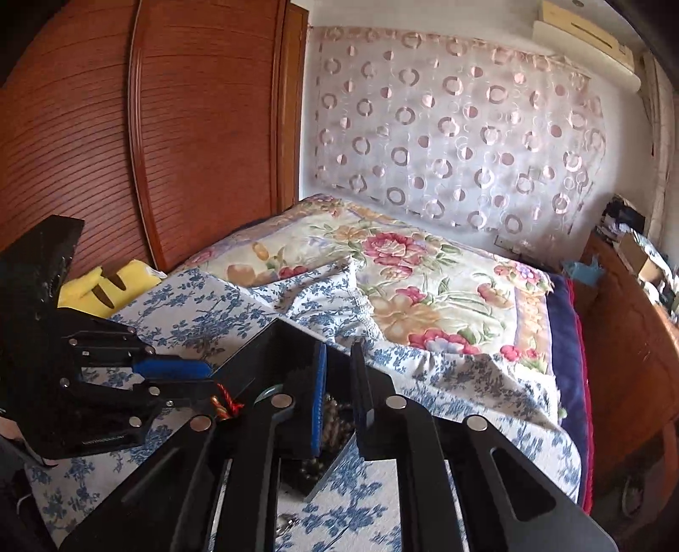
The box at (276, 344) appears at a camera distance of 0.27 m.
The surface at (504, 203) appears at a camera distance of 1.53 m.
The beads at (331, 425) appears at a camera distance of 0.21 m.
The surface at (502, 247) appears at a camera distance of 1.69 m.
